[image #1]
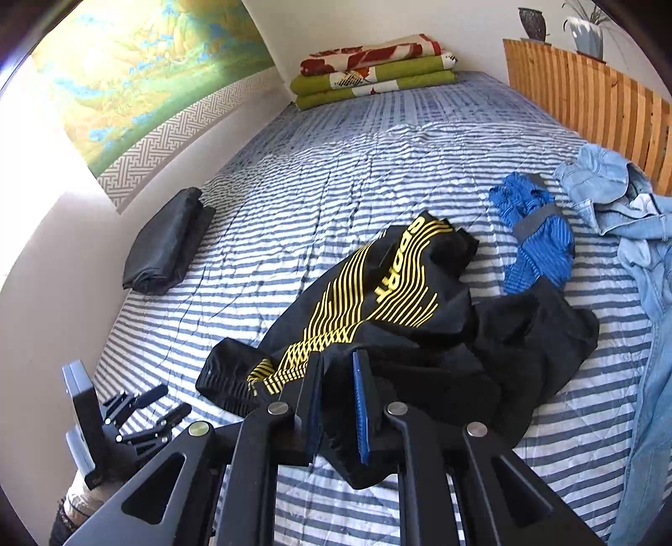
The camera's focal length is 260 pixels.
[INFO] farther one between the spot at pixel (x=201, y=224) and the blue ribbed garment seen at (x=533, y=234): the spot at pixel (x=201, y=224)
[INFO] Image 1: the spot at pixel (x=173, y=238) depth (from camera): 20.6 inches
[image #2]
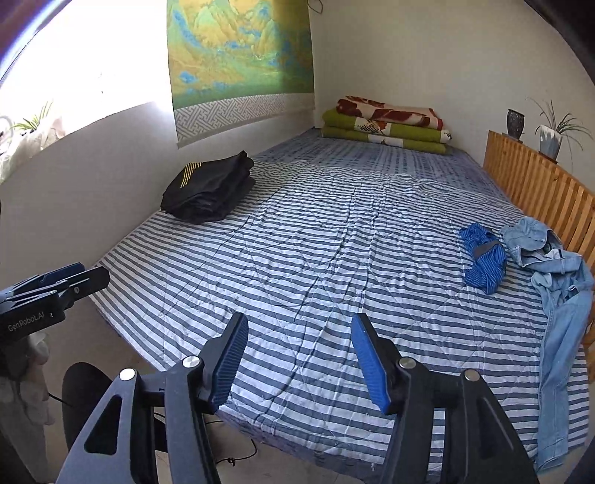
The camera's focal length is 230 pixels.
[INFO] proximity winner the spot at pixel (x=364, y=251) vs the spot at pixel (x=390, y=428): the spot at pixel (x=390, y=428)
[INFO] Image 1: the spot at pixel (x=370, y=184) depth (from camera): 18.8 inches
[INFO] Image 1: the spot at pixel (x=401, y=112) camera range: 29.2 inches
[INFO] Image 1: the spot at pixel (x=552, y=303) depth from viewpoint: 7.3 inches
